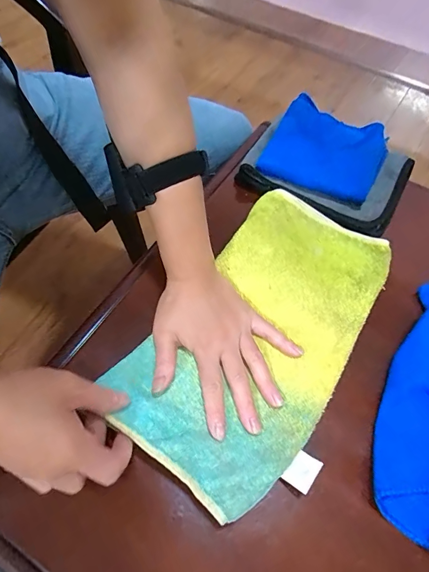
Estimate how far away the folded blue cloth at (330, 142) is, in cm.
48.8
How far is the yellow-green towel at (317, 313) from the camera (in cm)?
36.4
